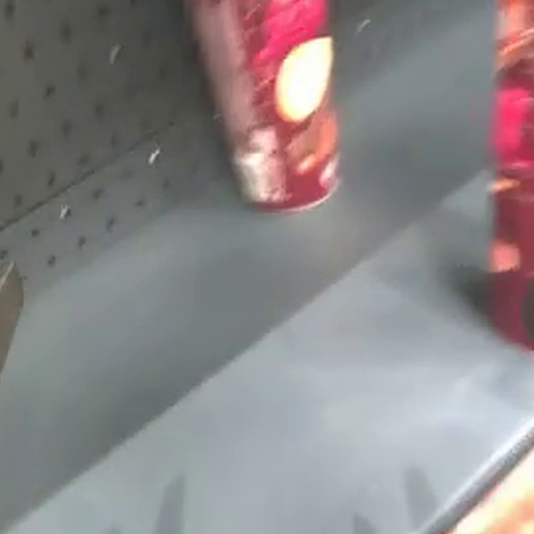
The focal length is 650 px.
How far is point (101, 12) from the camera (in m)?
0.387
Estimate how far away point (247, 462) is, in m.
0.318
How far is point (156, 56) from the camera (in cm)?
41.7
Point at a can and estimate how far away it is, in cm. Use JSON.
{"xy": [257, 2], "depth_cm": 34.3}
